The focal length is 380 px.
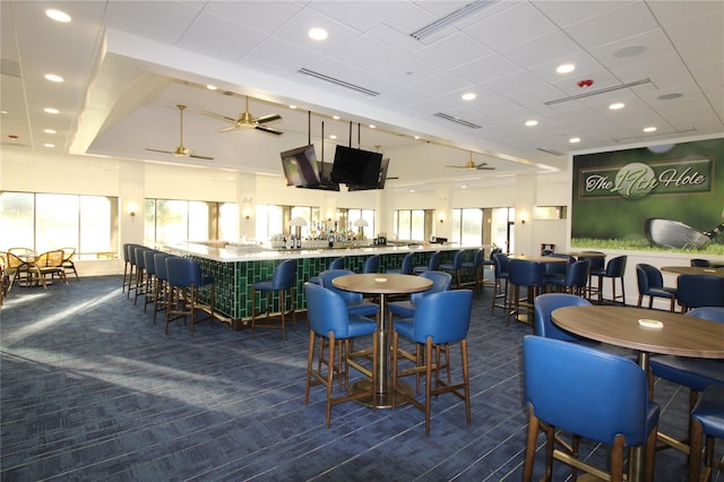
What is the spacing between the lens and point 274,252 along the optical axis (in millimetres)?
5672

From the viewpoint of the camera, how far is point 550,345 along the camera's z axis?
173cm

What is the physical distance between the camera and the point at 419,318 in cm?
272

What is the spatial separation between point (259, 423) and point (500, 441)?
1.69 meters

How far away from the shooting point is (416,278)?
3.53 meters

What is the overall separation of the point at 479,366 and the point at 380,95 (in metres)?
3.70

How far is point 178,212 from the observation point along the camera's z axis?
12.7 m

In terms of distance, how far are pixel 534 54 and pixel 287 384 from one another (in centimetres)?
405

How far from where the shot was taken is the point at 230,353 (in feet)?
13.8

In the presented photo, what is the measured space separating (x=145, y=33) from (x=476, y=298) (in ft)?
22.1

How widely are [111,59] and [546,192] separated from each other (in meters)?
13.6

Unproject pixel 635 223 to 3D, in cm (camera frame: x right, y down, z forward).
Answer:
(547, -35, 762)

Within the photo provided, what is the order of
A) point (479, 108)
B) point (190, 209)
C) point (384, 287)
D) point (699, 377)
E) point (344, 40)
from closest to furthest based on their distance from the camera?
point (699, 377), point (384, 287), point (344, 40), point (479, 108), point (190, 209)

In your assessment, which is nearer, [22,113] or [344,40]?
[344,40]

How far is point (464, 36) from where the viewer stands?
357cm

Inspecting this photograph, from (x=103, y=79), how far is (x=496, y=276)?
627 cm

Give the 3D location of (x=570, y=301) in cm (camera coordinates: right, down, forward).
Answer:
(152, 44, 276)

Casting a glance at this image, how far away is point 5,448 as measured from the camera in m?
2.39

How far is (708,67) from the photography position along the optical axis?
13.4ft

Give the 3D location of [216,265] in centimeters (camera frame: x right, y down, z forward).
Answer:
(-220, 37, 576)

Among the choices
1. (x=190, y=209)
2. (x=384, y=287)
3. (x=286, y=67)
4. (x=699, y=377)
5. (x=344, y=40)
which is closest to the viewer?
(x=699, y=377)

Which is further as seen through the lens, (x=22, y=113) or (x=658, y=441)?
(x=22, y=113)

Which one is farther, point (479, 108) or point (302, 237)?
point (302, 237)
